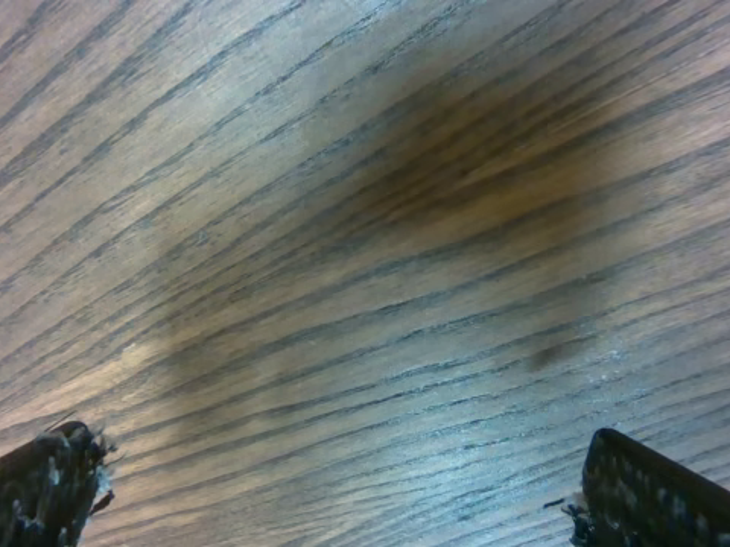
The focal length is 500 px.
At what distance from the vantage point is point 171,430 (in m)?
0.134

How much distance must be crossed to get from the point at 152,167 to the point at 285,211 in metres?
0.031

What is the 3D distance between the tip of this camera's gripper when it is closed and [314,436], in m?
0.037

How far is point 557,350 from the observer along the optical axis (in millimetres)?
113

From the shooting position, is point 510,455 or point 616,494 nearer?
point 616,494

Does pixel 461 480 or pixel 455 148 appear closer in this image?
pixel 455 148

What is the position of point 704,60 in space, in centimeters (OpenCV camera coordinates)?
(6.2, -3.9, 9.0)

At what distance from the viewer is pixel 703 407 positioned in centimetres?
11.5

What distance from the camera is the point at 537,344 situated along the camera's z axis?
11.3cm

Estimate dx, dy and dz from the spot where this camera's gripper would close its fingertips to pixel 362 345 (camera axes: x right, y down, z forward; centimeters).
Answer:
(0.3, -1.7, 2.4)

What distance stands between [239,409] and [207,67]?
8.3 cm

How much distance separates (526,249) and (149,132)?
85mm

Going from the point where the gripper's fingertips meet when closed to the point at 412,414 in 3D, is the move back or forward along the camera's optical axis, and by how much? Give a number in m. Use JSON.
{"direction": "forward", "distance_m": 0.029}

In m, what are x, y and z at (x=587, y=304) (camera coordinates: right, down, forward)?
(0.049, 0.007, 0.109)

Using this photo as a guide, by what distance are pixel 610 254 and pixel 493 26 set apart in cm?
5.2

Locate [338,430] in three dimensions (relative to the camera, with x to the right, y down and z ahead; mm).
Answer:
(-7, 41, 128)

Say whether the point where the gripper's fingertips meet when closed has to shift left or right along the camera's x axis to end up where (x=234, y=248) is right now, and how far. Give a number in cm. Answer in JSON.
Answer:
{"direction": "left", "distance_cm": 2.7}

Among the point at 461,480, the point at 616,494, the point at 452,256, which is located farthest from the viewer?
the point at 461,480

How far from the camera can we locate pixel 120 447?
138 mm

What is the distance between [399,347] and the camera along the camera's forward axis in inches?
4.63

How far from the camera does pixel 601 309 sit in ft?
0.357

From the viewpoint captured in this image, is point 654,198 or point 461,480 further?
point 461,480

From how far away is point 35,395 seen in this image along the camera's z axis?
135 millimetres

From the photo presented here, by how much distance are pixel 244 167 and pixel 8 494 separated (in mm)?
71

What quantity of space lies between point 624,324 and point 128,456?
135 mm

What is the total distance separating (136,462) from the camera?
140 mm

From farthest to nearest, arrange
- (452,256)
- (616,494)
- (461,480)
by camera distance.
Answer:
(461,480), (452,256), (616,494)
